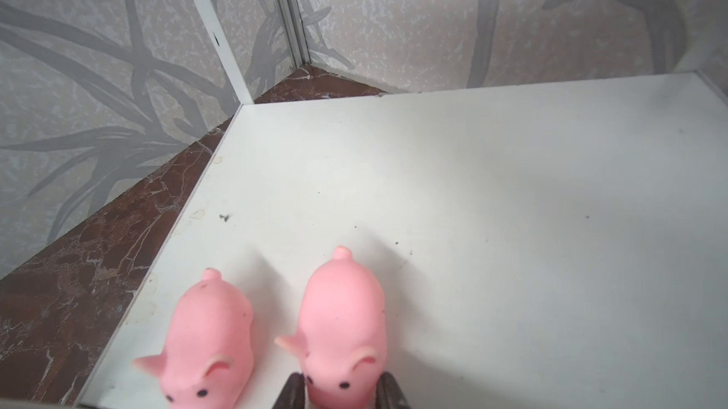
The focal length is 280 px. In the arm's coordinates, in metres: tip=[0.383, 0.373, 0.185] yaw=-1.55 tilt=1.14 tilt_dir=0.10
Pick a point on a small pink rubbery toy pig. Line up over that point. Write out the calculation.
Small pink rubbery toy pig: pixel (203, 367)
Where the gripper would land: (333, 385)
Offset right in the picture: about -0.040 m
Offset up in the picture: about 0.004 m
Picture right, in the arm's axes = (cos(yaw), sin(yaw)) = (cos(-1.55), sin(-1.55)) = (0.021, -1.000)
Picture up, in the arm's axes = (-sin(yaw), cos(yaw)) = (1.000, 0.021)
Move = offset right * picture right + offset up * picture up = -0.040 * (0.021, -1.000) + 0.004 * (1.000, 0.021) = (0.003, 0.040) m
New position = tip + move = (0.383, 0.373) + (0.003, 0.040) = (0.386, 0.413) m
Length of the move = sqrt(0.003^2 + 0.040^2) = 0.040 m
Lined up to begin with (within 0.02 m)? 0.040 >= 0.02, so no
